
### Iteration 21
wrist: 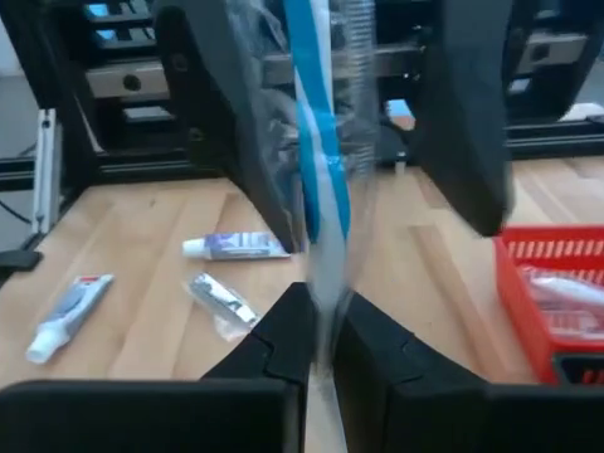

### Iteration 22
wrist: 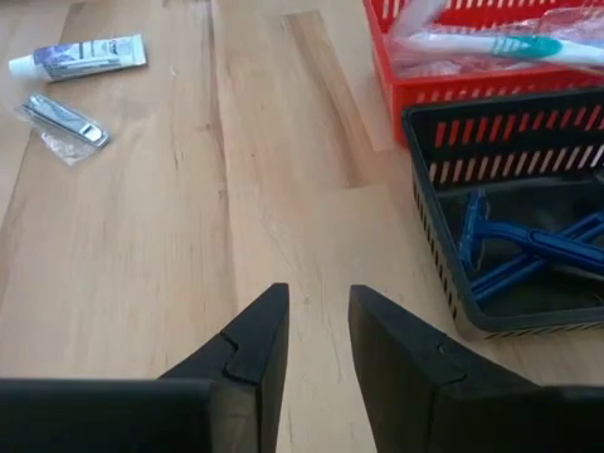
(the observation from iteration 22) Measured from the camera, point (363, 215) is 22.8 cm away.

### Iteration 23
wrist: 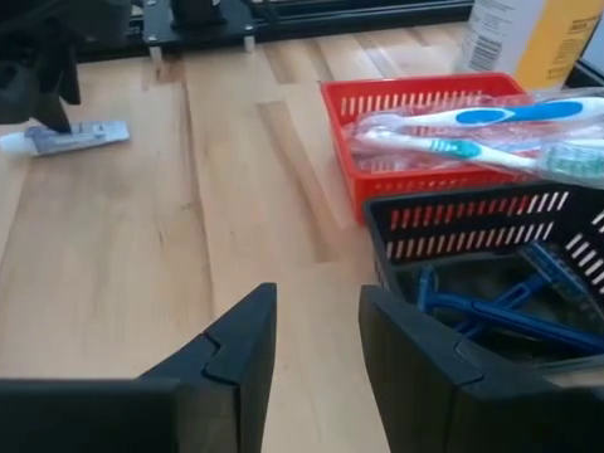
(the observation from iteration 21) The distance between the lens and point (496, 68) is 10.5 cm.
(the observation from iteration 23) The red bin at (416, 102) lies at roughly 33.2 cm from the camera.
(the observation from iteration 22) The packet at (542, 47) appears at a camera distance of 20.5 cm.
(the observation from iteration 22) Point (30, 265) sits 22.0 cm from the camera.
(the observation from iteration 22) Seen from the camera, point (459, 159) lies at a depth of 21.3 cm.
